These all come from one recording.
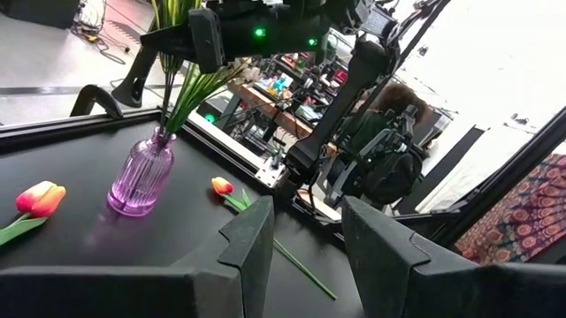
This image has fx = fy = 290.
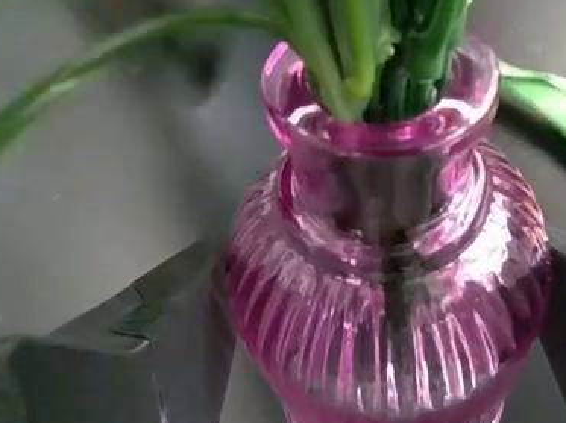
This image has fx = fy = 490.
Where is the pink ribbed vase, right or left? right
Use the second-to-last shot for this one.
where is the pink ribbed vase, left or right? left
